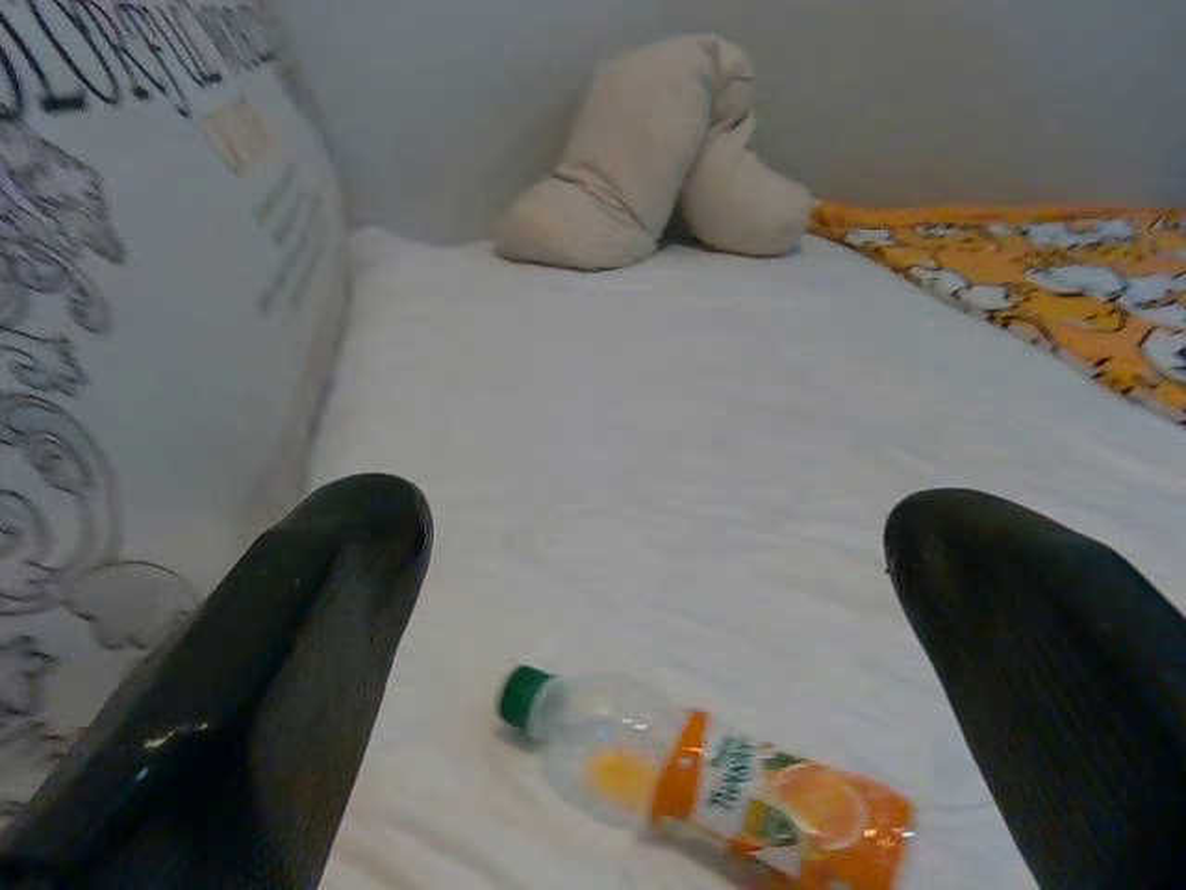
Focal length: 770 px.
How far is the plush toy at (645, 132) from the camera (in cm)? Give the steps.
Physical size ≈ 27.3 cm
Edge pixels: (639, 50), (655, 252)
Apparent size = √((655 - 639)² + (252 - 50)²) = 203 px
Distance = focal length · physical size / apparent size = 770 · 27.3 / 203 = 103.6 cm
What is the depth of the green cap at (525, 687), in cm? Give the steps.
Physical size ≈ 2.7 cm
Edge pixels: (508, 721), (535, 668)
Apparent size = √((535 - 508)² + (721 - 668)²) = 59 px
Distance = focal length · physical size / apparent size = 770 · 2.7 / 59 = 35.2 cm
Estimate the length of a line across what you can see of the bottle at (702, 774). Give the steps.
Physical size ≈ 5.0 cm
Edge pixels: (677, 836), (724, 725)
Apparent size = √((724 - 677)² + (836 - 725)²) = 121 px
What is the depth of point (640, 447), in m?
0.636
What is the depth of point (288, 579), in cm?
7.0
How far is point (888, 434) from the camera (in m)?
0.667
